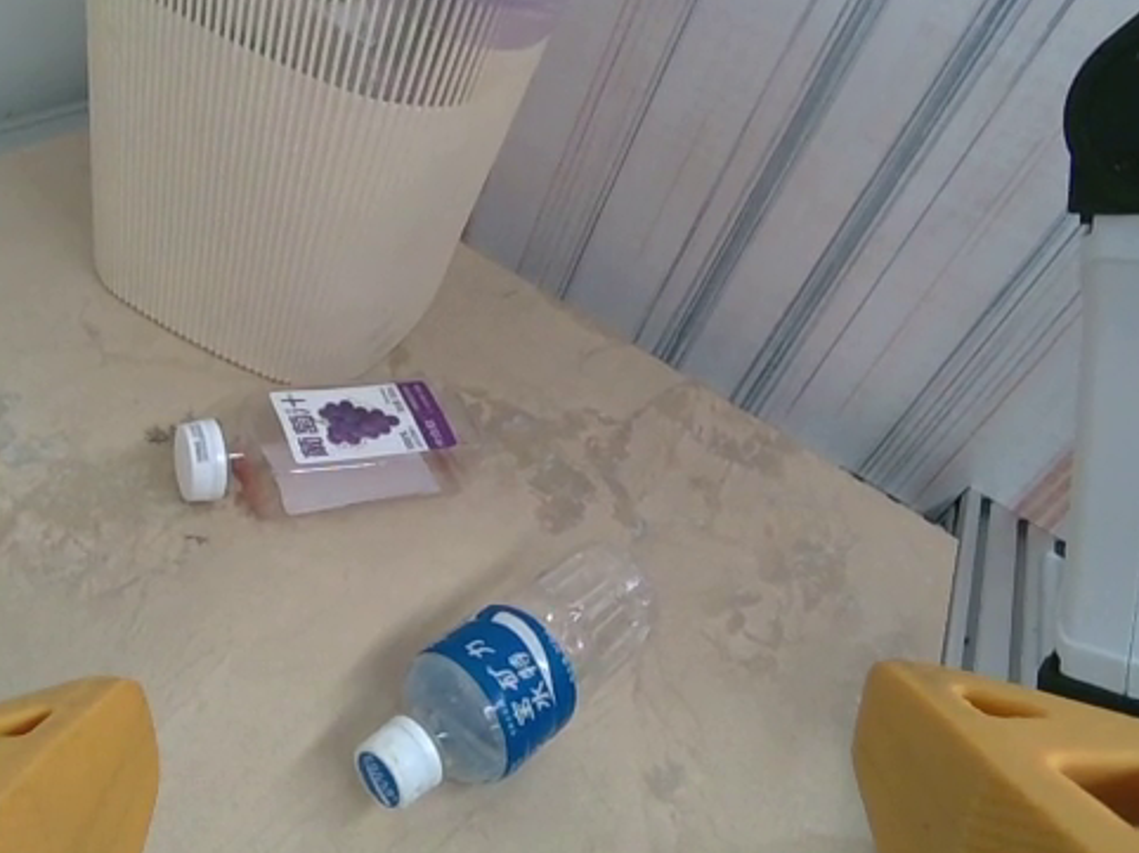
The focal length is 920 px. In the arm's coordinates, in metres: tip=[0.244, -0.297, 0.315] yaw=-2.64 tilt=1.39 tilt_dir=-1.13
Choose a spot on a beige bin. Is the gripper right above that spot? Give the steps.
Beige bin: at (287, 119)
Where the gripper would land: below the image
Offset right in the image ≈ -0.067 m
Offset up in the image ≈ 0.358 m
Image right, in the arm's axes = (cos(yaw), sin(yaw)) = (cos(-2.64), sin(-2.64)) = (-0.877, -0.481)
Image up, in the arm's axes = (-sin(yaw), cos(yaw)) = (0.481, -0.877)
Move = offset right × image right + offset up × image up = -0.067 × (-0.877, -0.481) + 0.358 × (0.481, -0.877) = (0.231, -0.282) m
New position = tip + move = (0.244, -0.297) + (0.231, -0.282) = (0.475, -0.579) m
Distance to move = √(0.231² + (-0.282)²) = 0.365 m
Lined up (within 0.02 m)? 0.365 ≥ 0.02, so no
